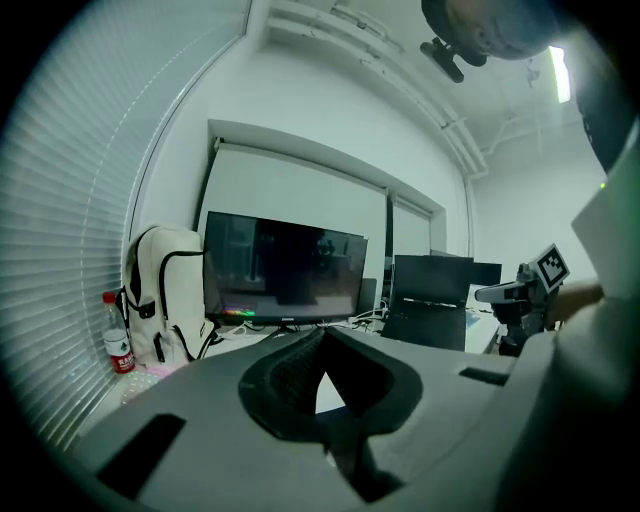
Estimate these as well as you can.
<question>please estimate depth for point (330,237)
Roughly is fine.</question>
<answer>58 centimetres from the camera.</answer>
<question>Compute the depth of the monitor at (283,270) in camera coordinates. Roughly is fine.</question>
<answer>Roughly 52 centimetres from the viewpoint.</answer>
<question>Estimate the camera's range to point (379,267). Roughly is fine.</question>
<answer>Somewhere near 115 centimetres.</answer>
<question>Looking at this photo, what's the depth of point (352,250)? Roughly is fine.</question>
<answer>62 centimetres, roughly.</answer>
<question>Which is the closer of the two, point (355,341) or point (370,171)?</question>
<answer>It's point (355,341).</answer>
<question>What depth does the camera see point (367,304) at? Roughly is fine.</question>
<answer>The depth is 85 centimetres.</answer>
